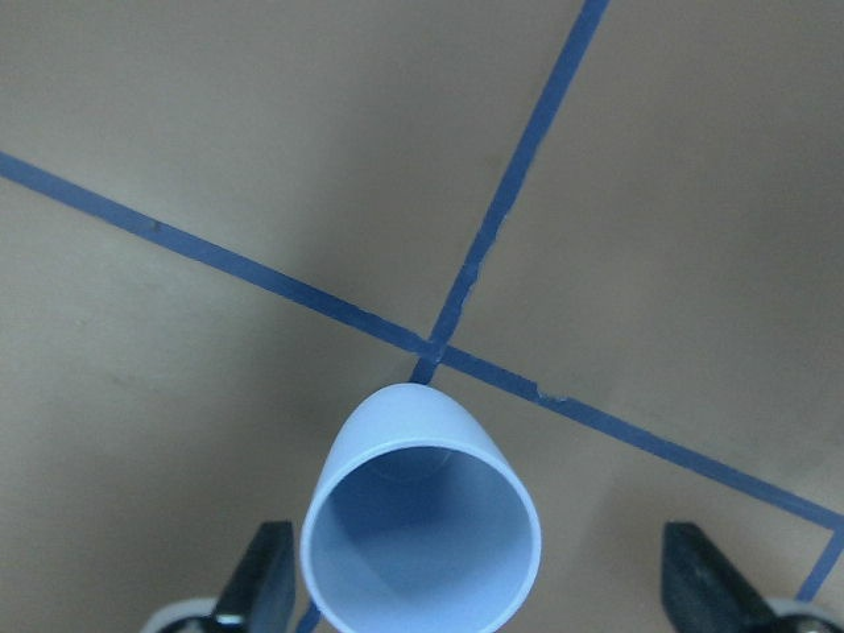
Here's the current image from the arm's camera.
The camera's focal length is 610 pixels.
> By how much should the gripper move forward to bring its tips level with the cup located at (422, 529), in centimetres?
11.9 centimetres.
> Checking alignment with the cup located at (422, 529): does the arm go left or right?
Left.
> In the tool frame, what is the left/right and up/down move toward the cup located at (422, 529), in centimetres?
Left 1.4 centimetres, then down 5.4 centimetres.
